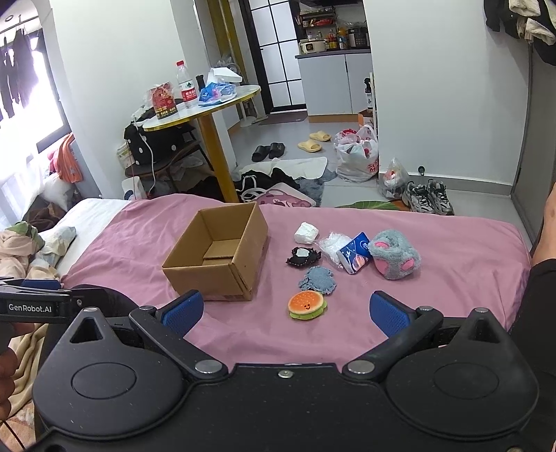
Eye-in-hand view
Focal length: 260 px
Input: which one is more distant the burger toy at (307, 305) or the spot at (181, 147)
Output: The spot at (181, 147)
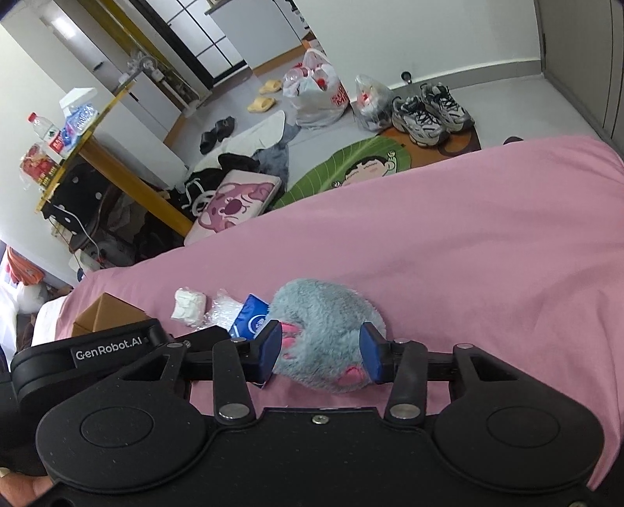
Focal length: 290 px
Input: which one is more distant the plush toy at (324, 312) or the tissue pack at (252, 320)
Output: The tissue pack
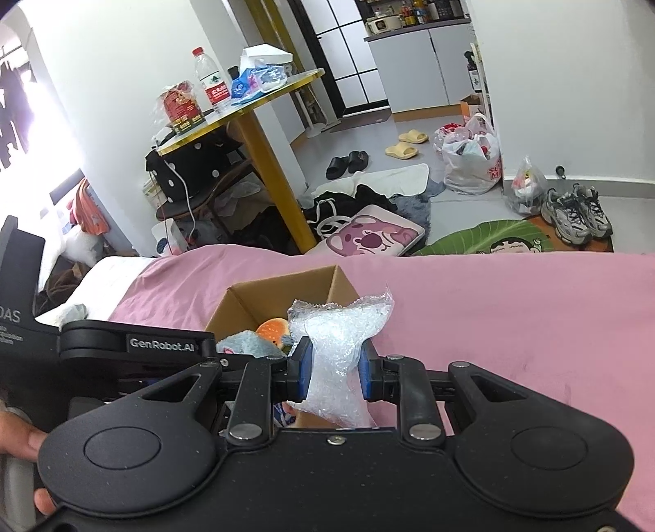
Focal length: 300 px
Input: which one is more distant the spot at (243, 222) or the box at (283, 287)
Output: The spot at (243, 222)
